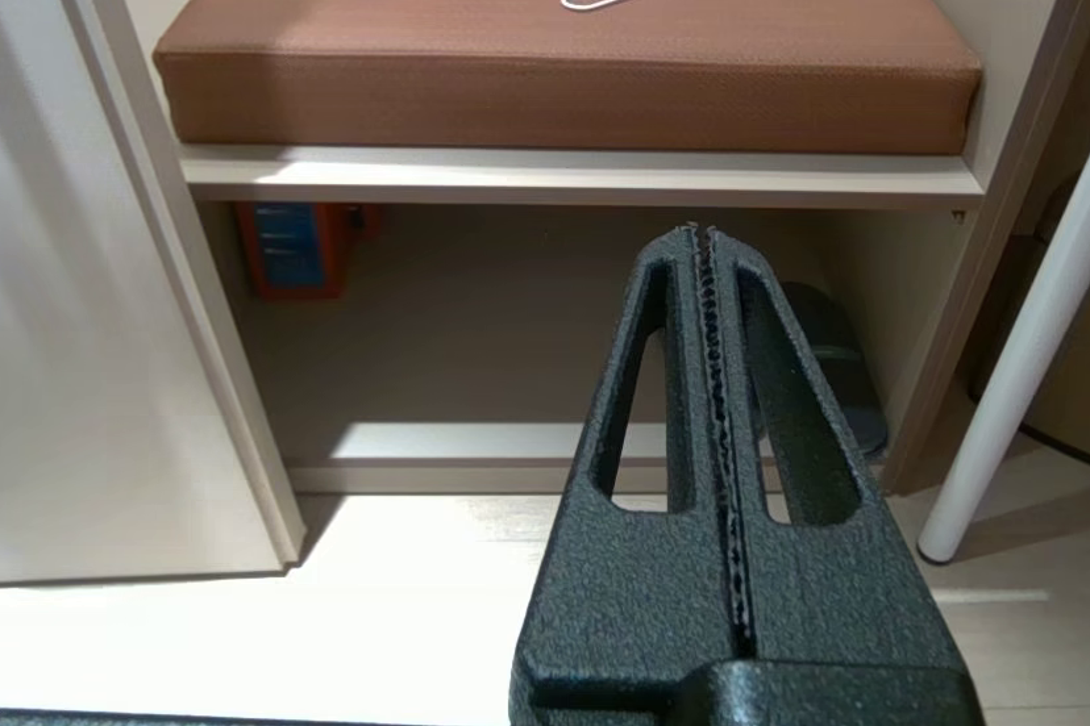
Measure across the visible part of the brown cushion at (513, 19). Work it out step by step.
Real size ~ 66.7 cm
Edges: (180, 15), (951, 26)
Size in pixels = sqrt((951 - 180)**2 + (26 - 15)**2) = 771 px
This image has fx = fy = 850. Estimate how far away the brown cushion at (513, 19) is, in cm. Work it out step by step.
Depth = focal length * real size / size in pixels = 850 * 66.7 / 771 = 73.5 cm
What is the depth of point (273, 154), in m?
0.72
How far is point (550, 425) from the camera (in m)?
0.97
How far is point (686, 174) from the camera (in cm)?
71.9
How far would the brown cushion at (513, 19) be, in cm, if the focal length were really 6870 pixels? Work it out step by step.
Depth = focal length * real size / size in pixels = 6870 * 66.7 / 771 = 594.3 cm
